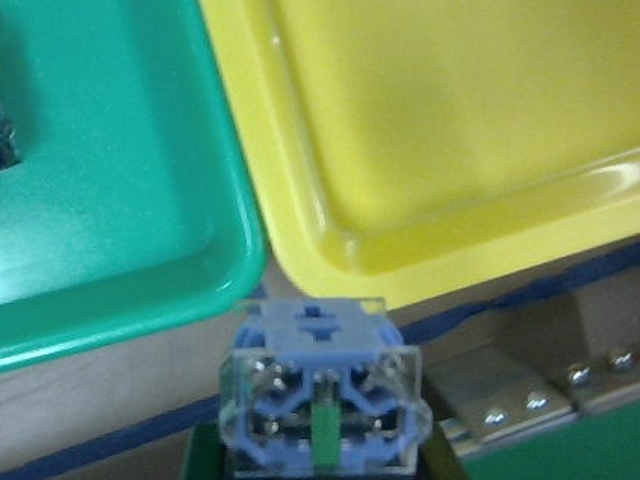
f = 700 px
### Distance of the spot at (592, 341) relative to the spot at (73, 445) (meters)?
0.223

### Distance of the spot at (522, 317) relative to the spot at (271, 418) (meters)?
0.193

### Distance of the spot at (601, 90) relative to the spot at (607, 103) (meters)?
0.006

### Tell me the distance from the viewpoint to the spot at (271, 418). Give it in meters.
0.137

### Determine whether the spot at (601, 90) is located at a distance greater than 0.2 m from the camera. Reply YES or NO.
YES

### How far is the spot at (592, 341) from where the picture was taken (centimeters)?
31.0

